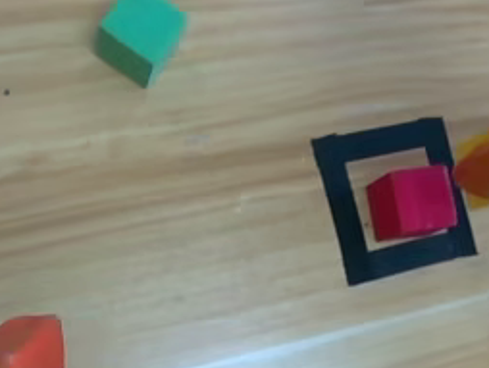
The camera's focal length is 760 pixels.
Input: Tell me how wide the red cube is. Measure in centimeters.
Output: 5.3 centimeters.
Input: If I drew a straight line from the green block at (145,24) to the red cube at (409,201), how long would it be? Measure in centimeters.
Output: 19.5 centimeters.
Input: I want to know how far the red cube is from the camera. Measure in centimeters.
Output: 47.9 centimeters.
